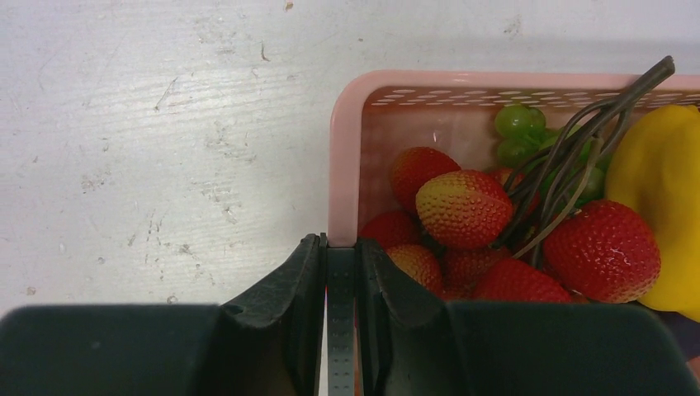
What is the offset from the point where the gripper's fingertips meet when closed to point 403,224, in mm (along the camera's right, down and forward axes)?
(32, -4, 34)

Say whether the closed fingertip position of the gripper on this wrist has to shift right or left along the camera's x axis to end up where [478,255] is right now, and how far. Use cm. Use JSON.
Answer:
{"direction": "right", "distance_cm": 6.2}

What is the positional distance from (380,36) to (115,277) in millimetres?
209

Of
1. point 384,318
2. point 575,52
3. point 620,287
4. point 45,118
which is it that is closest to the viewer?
point 384,318

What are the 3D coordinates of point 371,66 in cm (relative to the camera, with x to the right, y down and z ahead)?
(1.3, -7.5, 20.4)

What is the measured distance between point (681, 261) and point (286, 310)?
0.17m

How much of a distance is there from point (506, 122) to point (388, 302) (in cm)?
14.4

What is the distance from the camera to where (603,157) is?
0.564 ft

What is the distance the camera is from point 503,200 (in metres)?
0.15

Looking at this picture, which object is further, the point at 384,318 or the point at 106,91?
the point at 106,91

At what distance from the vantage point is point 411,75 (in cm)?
13.1

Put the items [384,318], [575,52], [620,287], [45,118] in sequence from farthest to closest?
1. [575,52]
2. [45,118]
3. [620,287]
4. [384,318]

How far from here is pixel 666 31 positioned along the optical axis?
0.22 meters

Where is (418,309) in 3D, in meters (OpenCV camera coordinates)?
(0.014, 0.023, 0.073)

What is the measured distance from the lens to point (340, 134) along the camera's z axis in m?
0.13

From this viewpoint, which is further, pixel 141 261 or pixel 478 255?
pixel 141 261

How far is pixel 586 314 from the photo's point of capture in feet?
0.11

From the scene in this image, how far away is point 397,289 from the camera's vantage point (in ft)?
0.28

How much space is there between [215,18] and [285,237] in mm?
127

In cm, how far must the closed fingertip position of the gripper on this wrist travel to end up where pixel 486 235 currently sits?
6.3

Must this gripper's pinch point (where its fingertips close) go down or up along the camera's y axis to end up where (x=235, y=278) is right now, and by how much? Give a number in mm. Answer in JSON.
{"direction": "down", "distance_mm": 31}

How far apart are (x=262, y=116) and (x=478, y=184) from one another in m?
0.12

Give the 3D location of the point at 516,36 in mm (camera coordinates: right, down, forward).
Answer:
(101, -96, 211)

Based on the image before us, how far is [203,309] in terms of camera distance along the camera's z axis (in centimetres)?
3.3

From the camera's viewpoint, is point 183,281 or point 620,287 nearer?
point 620,287

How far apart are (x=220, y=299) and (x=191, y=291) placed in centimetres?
1.8

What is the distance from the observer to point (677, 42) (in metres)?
0.22
